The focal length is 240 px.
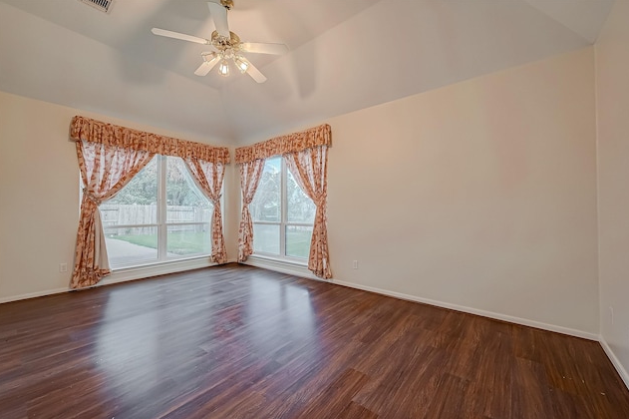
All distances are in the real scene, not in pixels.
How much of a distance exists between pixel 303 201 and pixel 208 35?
2.68 metres

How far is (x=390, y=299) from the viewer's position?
10.5ft

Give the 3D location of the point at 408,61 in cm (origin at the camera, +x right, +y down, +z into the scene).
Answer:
(107, -169, 281)

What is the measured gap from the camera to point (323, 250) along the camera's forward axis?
12.7 feet

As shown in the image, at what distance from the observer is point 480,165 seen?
8.86 ft

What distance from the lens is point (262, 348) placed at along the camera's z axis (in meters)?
2.04

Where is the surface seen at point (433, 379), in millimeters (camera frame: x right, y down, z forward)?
(808, 1159, 1669)

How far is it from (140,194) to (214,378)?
12.3 ft

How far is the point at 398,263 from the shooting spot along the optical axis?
3.26 meters

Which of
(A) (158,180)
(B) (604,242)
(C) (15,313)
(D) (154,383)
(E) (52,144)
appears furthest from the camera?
(A) (158,180)

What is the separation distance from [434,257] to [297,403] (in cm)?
226

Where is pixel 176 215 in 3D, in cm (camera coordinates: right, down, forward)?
(-264, 13, 469)

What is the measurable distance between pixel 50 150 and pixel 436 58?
5.03 meters

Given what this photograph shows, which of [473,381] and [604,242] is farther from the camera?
[604,242]

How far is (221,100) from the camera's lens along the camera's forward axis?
4357 mm

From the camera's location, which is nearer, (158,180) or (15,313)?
(15,313)

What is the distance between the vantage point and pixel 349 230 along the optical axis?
3726 mm

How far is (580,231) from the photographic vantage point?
7.33 ft

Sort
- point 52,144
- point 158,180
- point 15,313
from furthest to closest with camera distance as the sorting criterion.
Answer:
point 158,180
point 52,144
point 15,313

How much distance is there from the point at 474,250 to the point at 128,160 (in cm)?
510

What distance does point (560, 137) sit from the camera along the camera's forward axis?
91.1 inches

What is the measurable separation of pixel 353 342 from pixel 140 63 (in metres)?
4.33

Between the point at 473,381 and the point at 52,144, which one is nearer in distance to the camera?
the point at 473,381
